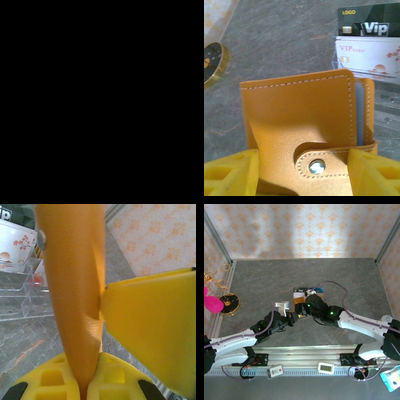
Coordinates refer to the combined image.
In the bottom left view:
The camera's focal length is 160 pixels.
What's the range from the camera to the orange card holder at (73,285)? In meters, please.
The depth is 0.058 m.
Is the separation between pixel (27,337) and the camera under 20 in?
Yes.
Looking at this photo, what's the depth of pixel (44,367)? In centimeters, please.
Somewhere near 7.2 cm.
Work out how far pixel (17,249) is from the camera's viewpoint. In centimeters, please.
That's 19.4 cm.
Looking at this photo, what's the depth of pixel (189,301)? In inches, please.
It's 1.6 in away.
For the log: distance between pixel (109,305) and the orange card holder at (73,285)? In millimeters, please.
Around 15 mm, point to point.
